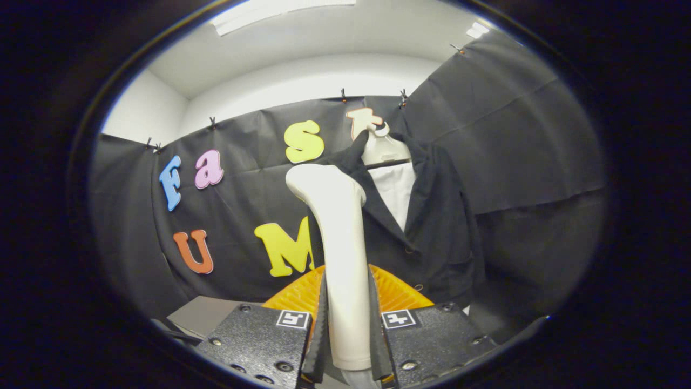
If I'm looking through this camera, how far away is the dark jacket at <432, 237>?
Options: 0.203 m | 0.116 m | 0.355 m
0.355 m
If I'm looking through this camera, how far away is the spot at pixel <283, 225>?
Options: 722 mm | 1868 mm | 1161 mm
722 mm
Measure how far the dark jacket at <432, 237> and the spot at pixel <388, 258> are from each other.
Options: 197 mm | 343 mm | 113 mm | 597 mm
113 mm
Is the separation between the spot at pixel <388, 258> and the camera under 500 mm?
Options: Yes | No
Yes
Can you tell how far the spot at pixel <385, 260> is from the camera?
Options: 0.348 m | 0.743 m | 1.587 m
0.348 m
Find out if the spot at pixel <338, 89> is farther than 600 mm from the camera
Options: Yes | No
Yes
